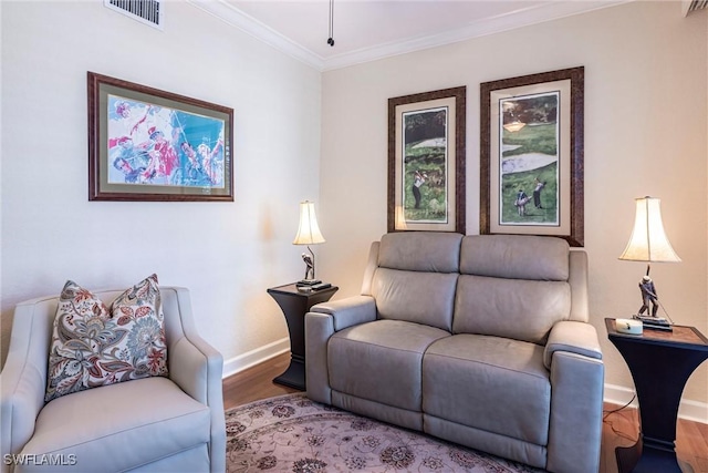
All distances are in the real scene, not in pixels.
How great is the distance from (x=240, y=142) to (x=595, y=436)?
2854 mm

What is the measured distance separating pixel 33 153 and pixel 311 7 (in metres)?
1.95

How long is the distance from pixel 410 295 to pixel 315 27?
85.8 inches

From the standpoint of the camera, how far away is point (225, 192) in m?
3.01

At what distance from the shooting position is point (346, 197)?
3.79 m

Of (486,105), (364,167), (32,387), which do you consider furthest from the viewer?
(364,167)

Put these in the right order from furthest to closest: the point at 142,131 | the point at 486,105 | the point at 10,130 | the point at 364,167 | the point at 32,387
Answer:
the point at 364,167, the point at 486,105, the point at 142,131, the point at 10,130, the point at 32,387

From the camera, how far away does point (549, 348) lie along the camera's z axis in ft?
6.36

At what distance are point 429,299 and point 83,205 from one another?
215 centimetres

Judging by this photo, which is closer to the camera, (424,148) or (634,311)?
(634,311)

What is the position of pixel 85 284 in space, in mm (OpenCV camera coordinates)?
(-1475, 262, 2240)

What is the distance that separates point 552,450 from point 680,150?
6.36 ft

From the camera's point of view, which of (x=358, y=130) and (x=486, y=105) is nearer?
(x=486, y=105)

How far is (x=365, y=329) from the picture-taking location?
2562 mm

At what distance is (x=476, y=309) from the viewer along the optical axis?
8.53ft

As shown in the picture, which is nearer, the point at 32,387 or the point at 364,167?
the point at 32,387

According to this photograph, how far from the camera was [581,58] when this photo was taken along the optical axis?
275cm

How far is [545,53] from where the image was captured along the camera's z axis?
113 inches

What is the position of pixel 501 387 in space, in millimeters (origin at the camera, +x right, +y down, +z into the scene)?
(708, 721, 1953)

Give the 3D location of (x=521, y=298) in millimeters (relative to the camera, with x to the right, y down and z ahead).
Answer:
(1024, 378, 2488)

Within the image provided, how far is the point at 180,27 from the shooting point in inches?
105

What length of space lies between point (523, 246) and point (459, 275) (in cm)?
46

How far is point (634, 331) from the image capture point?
1.90 metres
